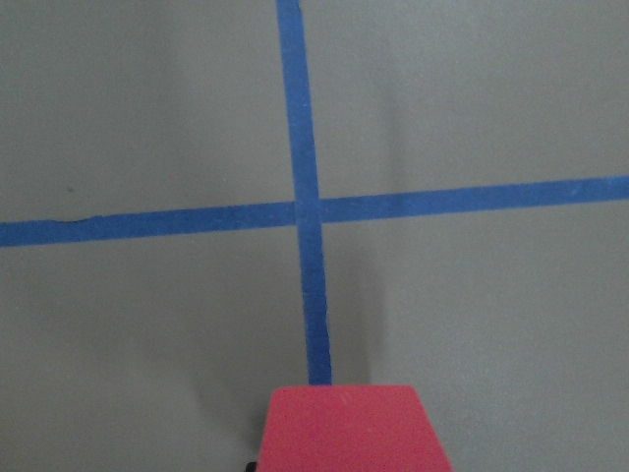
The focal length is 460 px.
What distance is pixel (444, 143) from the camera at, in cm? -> 18.7
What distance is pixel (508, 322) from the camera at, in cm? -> 19.2
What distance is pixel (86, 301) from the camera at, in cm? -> 18.9
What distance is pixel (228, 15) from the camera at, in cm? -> 18.3
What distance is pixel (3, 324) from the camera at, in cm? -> 18.9
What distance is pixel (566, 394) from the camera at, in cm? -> 19.4
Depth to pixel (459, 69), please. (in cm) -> 18.5
